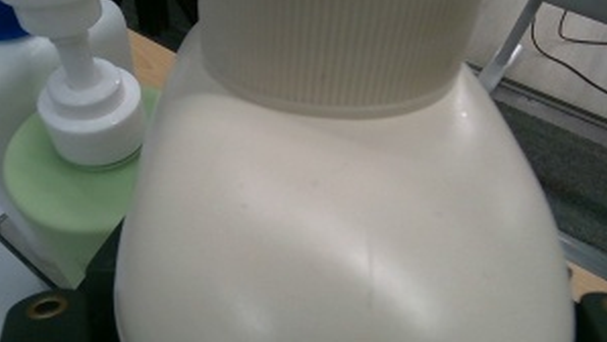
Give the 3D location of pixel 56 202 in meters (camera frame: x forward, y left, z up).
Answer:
(0.148, 0.087, -0.011)

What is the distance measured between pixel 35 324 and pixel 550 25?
210.4cm

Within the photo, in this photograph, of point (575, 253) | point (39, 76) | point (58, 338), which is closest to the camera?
point (58, 338)

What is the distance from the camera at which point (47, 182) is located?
0.498ft

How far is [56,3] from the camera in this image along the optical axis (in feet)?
0.410

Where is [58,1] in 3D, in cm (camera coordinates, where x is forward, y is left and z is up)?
(12.5, 7.1, 4.9)

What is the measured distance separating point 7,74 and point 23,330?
0.141 metres

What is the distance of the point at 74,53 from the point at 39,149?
0.145 feet

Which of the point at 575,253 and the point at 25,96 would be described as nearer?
the point at 25,96

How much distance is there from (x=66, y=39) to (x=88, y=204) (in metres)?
0.055

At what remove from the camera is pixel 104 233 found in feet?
0.480

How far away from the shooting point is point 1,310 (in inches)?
11.73

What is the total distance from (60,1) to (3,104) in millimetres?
73

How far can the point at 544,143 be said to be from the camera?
1.407 metres

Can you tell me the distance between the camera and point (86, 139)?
0.145 metres

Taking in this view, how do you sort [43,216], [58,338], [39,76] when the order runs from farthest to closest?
[39,76]
[43,216]
[58,338]

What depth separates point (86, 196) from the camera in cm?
15.0

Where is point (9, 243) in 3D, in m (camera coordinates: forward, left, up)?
(0.252, 0.180, -0.044)

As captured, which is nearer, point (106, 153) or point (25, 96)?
point (106, 153)

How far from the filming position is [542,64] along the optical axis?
1.660 meters

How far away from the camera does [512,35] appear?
1530 millimetres

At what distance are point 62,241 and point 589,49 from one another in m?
2.018

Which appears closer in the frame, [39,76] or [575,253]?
[39,76]
